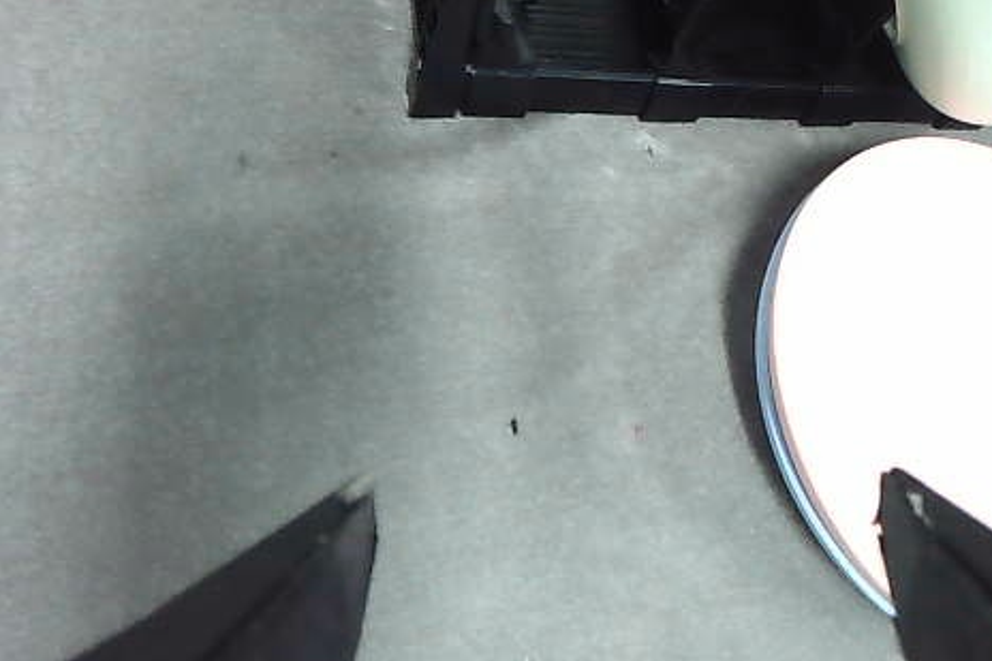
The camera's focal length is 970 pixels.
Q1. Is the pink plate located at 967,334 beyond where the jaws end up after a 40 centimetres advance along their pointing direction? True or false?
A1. false

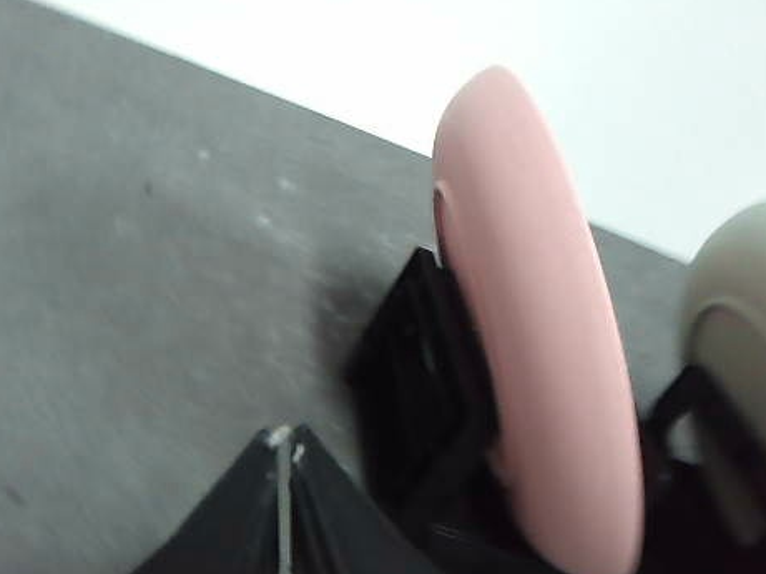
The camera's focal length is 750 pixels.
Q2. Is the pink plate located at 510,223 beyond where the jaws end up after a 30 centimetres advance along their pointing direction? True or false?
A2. false

